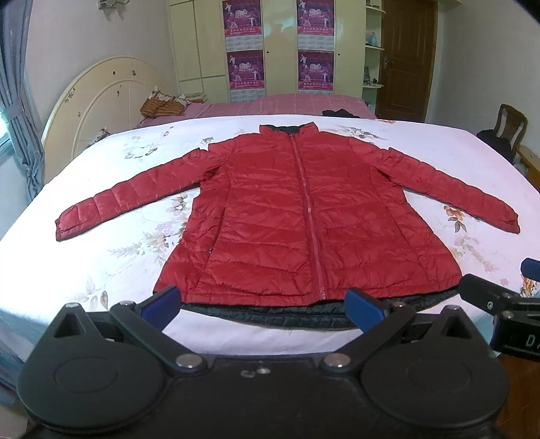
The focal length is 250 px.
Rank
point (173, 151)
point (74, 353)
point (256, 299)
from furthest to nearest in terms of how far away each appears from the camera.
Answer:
point (173, 151) → point (256, 299) → point (74, 353)

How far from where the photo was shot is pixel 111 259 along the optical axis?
389mm

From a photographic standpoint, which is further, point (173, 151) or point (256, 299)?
point (173, 151)

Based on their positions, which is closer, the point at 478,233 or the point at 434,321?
the point at 434,321

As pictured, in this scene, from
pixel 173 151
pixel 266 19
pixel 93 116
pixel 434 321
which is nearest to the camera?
pixel 434 321

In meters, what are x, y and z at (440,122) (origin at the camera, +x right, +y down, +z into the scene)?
(2.354, -1.435, 2.519)

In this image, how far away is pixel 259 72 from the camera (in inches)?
89.28

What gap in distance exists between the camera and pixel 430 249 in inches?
14.14

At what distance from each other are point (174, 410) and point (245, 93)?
282.3 centimetres

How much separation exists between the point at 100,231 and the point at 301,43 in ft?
8.415

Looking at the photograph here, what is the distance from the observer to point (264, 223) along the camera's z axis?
0.419m

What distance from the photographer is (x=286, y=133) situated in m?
0.707

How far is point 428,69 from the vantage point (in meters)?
2.289

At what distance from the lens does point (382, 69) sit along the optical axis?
7.937ft

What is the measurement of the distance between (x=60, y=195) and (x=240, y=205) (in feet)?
1.979

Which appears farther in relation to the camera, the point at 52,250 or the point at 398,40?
the point at 398,40

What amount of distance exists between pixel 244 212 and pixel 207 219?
0.066m

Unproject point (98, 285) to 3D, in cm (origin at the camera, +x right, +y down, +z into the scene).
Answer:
(-27.5, 9.2, 34.4)

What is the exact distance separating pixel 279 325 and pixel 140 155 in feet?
2.240

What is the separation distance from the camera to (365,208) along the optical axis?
0.443 metres

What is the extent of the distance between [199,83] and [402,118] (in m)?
2.648

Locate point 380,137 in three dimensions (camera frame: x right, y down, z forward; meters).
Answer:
(0.387, -0.308, 0.736)

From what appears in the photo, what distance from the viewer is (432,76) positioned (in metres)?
2.343
